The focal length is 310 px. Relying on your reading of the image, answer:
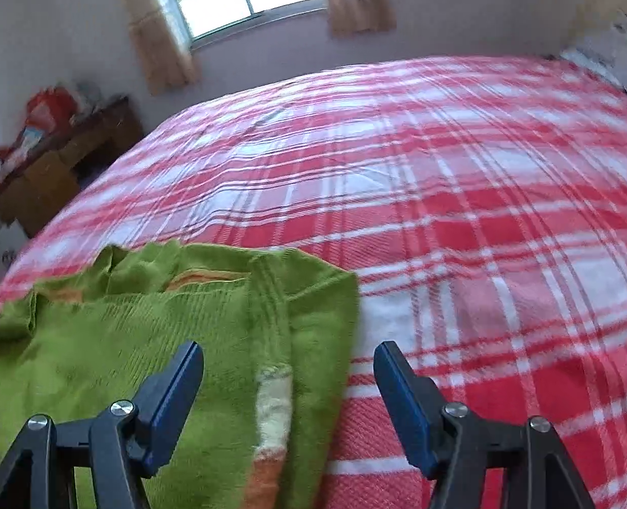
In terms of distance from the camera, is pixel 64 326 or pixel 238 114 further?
pixel 238 114

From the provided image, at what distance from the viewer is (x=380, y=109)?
0.465m

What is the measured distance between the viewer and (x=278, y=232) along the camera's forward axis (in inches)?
10.24

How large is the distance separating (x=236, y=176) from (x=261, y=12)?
1.745 meters

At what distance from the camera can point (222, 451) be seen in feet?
0.376

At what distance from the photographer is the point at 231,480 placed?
0.336 ft

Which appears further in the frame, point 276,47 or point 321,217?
point 276,47

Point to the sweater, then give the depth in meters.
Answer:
[106,345], 0.186 meters

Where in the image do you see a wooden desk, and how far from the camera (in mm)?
[65,163], 1277 mm

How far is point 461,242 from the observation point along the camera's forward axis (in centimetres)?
20.0

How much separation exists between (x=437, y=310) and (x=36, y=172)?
1.792 m

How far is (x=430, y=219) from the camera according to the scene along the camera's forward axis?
0.743 ft

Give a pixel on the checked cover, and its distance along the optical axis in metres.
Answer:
(512,219), 0.203 metres

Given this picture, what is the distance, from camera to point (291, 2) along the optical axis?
4.659ft

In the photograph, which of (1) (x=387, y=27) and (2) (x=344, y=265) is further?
(1) (x=387, y=27)

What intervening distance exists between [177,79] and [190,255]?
6.221 ft

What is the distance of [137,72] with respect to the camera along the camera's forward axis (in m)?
1.627

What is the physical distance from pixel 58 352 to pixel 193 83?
201.1 cm

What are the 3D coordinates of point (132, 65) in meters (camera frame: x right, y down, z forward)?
(-1.202, -1.325, 1.585)

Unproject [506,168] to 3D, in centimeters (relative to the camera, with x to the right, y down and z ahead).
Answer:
(19.0, -8.4, 25.5)
